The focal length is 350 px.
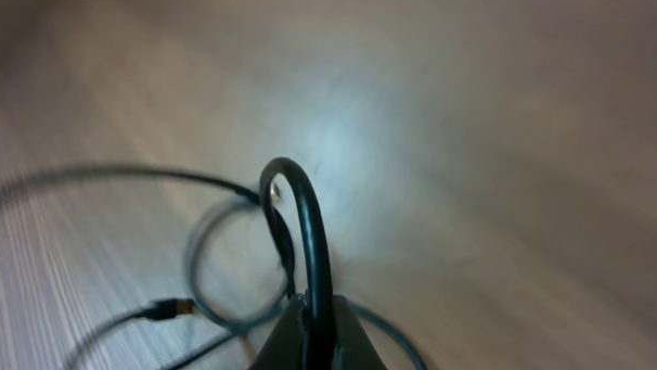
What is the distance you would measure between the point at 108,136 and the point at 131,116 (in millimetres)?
33

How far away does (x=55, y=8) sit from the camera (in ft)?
1.660

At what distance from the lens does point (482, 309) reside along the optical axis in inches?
7.71

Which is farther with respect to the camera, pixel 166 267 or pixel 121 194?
pixel 121 194

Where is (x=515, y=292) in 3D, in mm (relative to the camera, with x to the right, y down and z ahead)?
(102, 59, 193)

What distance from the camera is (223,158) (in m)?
0.296

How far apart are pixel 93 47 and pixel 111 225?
0.852 ft

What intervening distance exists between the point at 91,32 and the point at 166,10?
12.8cm

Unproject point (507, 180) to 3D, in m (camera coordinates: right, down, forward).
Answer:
(0.108, -0.003, 0.214)

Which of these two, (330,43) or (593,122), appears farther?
(330,43)

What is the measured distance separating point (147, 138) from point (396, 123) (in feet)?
0.789

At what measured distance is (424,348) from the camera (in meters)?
0.199

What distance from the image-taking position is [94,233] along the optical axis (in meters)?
0.320

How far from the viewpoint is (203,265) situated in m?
0.268

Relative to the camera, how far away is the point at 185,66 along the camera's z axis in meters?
0.355

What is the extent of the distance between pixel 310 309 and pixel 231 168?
225 mm

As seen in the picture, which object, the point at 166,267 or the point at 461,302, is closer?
the point at 461,302

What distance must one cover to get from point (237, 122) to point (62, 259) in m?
0.213

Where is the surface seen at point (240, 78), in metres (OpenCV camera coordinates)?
(-0.082, -0.098, 0.322)

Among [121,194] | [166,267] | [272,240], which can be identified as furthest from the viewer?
[121,194]

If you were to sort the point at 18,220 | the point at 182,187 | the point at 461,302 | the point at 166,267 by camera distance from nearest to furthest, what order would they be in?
the point at 461,302 → the point at 166,267 → the point at 182,187 → the point at 18,220

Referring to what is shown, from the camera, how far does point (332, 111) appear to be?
0.900 feet

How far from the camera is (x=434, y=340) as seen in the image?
0.199 meters
